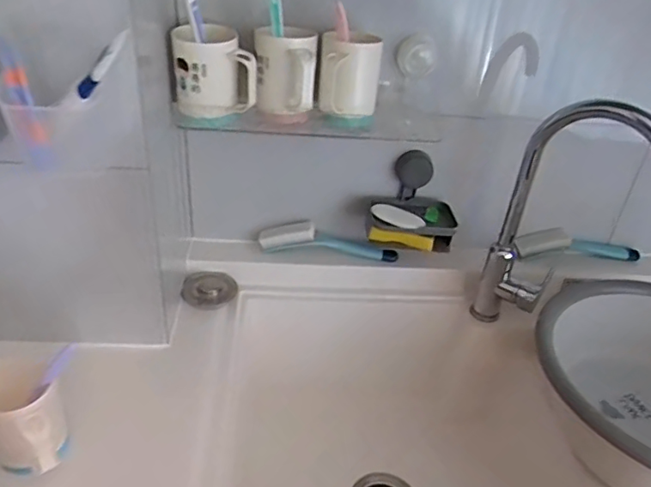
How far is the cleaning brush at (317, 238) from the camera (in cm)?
93.2
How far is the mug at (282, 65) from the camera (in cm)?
74.7
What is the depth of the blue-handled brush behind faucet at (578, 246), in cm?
90.8
